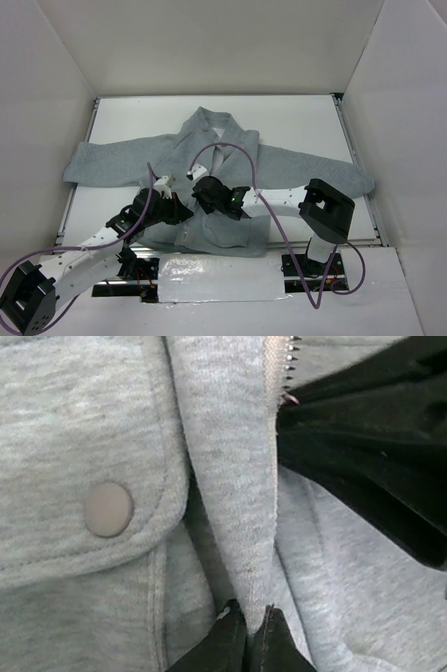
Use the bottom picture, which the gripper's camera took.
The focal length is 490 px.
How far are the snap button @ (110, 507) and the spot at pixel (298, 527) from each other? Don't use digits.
eight centimetres

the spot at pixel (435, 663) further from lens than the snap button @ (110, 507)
yep

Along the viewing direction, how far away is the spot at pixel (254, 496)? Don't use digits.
fourteen centimetres

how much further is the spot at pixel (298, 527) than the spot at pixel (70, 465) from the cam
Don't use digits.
five centimetres

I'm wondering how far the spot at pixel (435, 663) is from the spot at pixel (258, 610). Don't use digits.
seventeen centimetres

